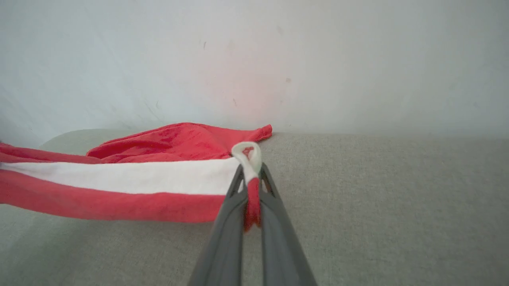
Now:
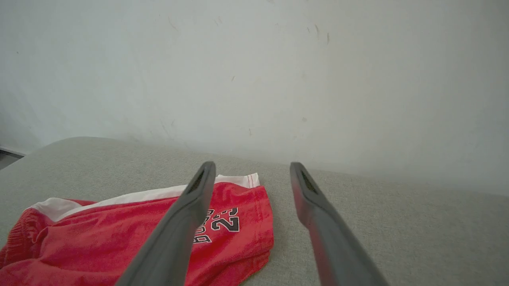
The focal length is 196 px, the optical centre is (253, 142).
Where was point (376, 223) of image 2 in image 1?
[362, 183]
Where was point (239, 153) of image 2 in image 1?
[228, 126]
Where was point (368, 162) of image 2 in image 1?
[361, 118]
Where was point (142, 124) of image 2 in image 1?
[129, 109]
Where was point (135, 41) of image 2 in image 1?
[96, 20]
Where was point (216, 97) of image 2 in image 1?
[192, 68]
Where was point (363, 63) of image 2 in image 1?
[343, 3]
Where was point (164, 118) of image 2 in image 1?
[148, 100]
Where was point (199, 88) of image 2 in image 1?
[172, 62]
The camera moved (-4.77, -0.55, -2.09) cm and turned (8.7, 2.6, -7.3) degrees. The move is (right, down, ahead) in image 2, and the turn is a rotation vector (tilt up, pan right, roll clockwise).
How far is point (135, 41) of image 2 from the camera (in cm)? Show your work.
Match in image 1: (96, 20)
Lens distortion: too large to triangulate
Depth by eye ≈ 43.9 cm
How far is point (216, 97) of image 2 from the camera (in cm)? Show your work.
Match in image 1: (192, 68)
Lens distortion: small
Corrected for the turn = (192, 68) rotated by (-8.7, -2.6, 7.3) degrees = (193, 92)
Parallax in x = 193 − 216 = -23 px
Pixels from centre = 193 − 253 = -60 px
Depth = (focal length × move right − pixels from centre × move ahead) / parallax = (196 × (-4.77) − (-60) × (-2.09)) / (-23) = (-934.92 − 125.4) / (-23) = -1060.32 / (-23) = 46.1 cm
